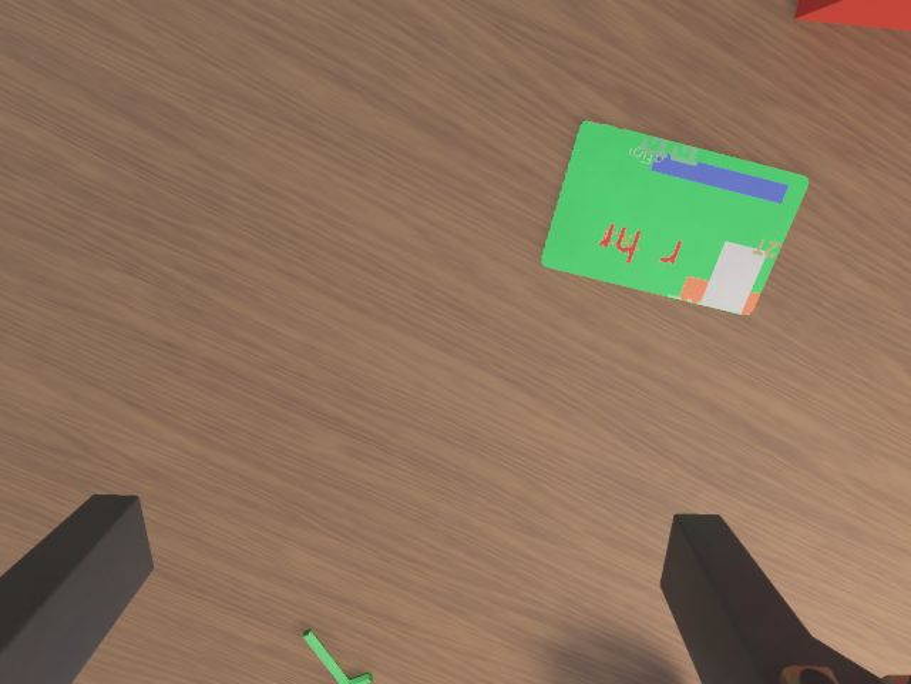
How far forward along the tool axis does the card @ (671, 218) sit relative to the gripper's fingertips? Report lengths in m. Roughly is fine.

Around 0.12 meters

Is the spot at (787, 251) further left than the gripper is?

No

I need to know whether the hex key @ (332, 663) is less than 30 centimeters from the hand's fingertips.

Yes

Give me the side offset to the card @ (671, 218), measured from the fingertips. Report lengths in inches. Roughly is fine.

Right: 3 inches

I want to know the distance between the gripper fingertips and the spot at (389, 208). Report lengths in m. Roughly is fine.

Around 0.13 meters

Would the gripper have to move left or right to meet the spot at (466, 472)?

Right

